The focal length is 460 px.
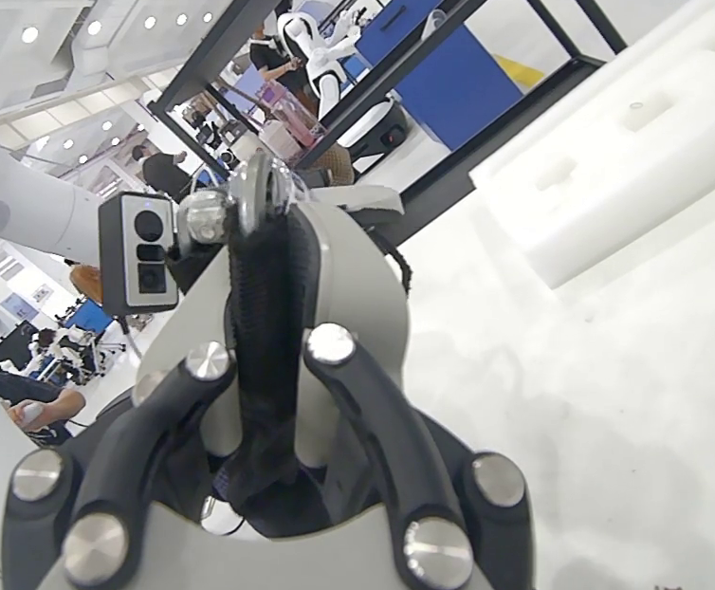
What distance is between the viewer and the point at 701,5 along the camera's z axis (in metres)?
0.427

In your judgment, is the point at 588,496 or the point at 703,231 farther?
the point at 703,231

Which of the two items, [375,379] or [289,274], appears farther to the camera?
[289,274]

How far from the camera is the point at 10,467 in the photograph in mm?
313

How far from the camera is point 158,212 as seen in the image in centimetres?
23.2

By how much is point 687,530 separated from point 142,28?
680.7 centimetres

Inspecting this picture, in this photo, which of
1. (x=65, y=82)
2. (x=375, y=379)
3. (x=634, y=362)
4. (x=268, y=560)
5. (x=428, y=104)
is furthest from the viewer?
(x=65, y=82)

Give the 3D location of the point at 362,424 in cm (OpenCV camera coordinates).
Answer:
(0.0, 2.2, 7.9)

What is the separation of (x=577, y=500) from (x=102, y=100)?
641.6 cm

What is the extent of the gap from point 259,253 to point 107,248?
16.7 centimetres

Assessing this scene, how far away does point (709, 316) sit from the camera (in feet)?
1.007

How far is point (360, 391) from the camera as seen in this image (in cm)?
8.2

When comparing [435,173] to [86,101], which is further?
[86,101]

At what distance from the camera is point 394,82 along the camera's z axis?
0.934 meters

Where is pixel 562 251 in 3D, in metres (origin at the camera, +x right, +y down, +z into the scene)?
(0.161, -0.034, 0.390)

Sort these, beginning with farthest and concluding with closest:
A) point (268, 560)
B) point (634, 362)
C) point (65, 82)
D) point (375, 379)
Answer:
point (65, 82) → point (634, 362) → point (375, 379) → point (268, 560)

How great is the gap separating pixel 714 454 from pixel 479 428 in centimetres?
15.0

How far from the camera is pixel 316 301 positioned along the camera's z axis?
99 mm

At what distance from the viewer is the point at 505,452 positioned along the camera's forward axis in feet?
1.137

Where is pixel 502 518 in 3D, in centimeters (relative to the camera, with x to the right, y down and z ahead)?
(2.1, 3.3, 7.4)

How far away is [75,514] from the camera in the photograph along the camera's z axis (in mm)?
61

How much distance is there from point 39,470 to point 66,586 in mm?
22

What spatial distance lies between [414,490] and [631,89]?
0.496 meters
